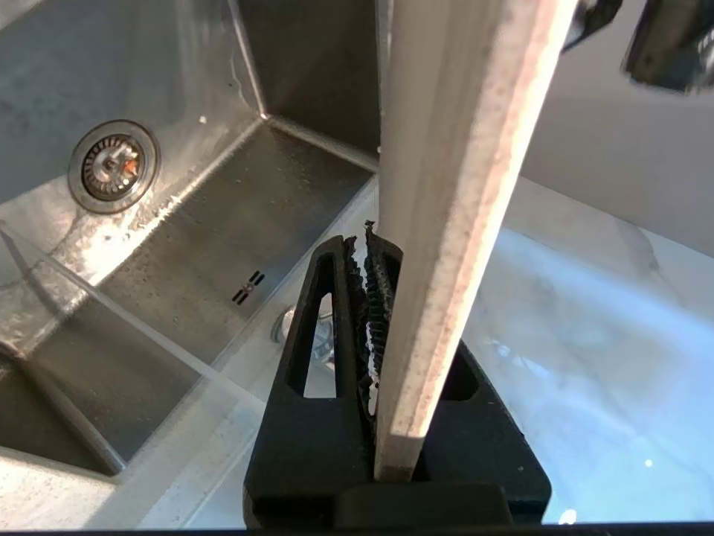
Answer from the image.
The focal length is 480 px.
Q1. How far does the round drain at 112,164 lie from the point of view of this shot? [inches]
A1. roughly 21.1in

Q2. Need the farther of point 550,183 and point 116,169 from the camera.
A2. point 550,183

Q3. Okay, how far behind point 172,144 does point 520,219 sit? [inches]
A3. roughly 5.8in

Q4. Which is nearer to us in this shot, point 122,123 or point 567,391?
A4. point 122,123

